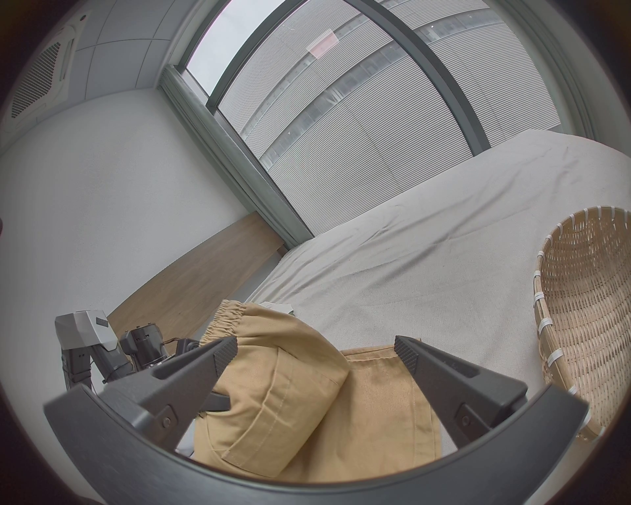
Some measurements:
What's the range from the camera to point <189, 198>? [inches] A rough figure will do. 43 in.
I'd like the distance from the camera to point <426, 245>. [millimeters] It's about 388 mm away.
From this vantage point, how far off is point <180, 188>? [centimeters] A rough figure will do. Point <180, 188> sits about 104 cm away.
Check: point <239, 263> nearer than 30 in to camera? no
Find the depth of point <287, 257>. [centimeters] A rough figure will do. The camera is 133 cm from point <287, 257>.
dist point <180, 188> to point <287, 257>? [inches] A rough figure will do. My estimate is 40 in.
